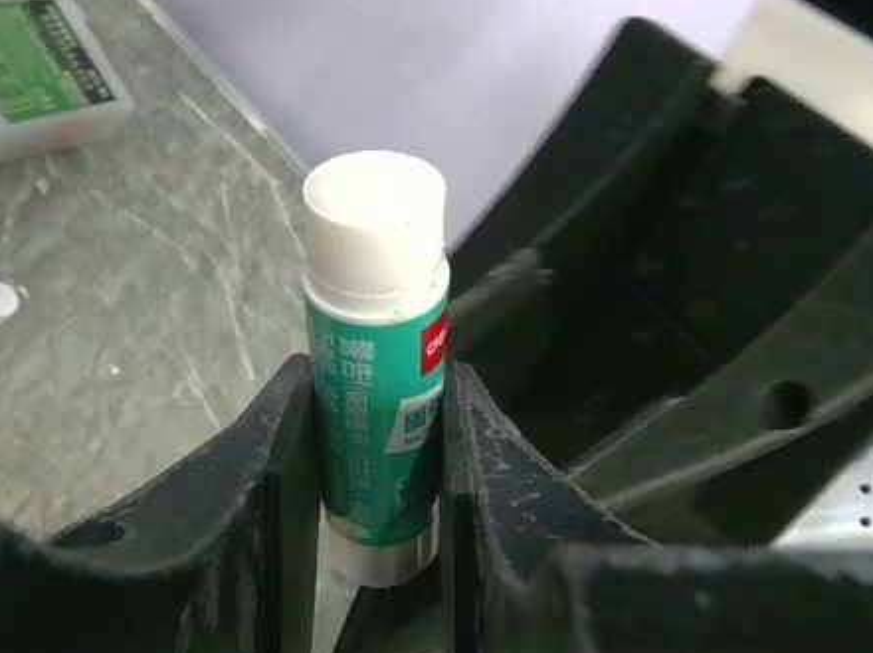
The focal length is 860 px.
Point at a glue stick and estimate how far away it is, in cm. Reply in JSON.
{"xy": [375, 274], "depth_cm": 10.1}
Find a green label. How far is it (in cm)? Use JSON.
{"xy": [14, 36], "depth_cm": 49.6}
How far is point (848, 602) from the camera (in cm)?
3.3
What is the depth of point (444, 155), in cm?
72.0
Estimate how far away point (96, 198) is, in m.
0.542
